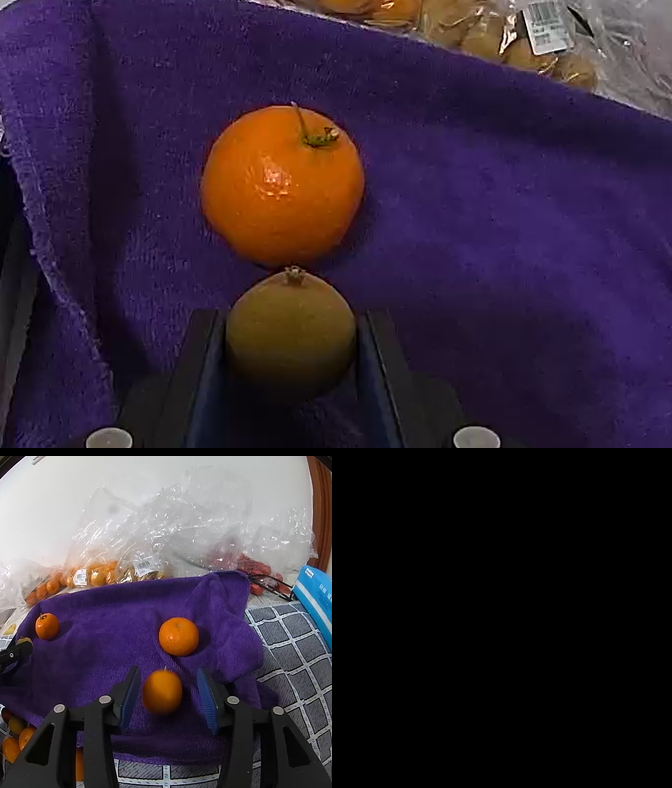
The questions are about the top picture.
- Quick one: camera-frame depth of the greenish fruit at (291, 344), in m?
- 0.11m
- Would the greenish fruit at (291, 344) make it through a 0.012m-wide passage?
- no
